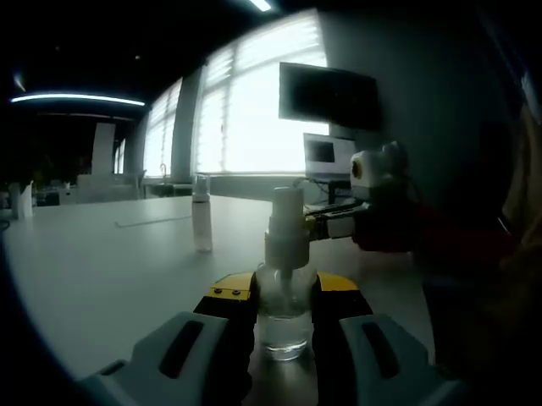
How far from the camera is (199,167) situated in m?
2.144

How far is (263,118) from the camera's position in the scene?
5.120 feet

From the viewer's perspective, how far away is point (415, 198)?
180 millimetres

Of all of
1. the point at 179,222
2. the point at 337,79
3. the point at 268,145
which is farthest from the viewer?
the point at 268,145

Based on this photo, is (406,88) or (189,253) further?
(406,88)

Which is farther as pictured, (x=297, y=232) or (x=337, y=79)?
(x=337, y=79)

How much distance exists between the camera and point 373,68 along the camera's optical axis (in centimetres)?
86.9

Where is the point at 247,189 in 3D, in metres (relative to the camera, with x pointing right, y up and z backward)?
(-0.264, 0.069, -1.710)

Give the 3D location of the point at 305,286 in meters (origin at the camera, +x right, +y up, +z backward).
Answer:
(0.015, -0.044, -0.081)

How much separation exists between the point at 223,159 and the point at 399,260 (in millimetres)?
1880

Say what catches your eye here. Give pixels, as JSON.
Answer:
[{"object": "clear plastic pump bottle", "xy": [282, 317]}]

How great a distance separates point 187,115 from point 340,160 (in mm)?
2336

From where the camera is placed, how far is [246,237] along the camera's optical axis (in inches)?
14.18

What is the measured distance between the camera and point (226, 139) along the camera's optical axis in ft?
6.034

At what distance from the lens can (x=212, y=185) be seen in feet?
6.499

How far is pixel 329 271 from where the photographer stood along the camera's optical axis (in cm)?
21.5

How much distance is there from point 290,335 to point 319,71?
1109mm

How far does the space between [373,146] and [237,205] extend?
851mm
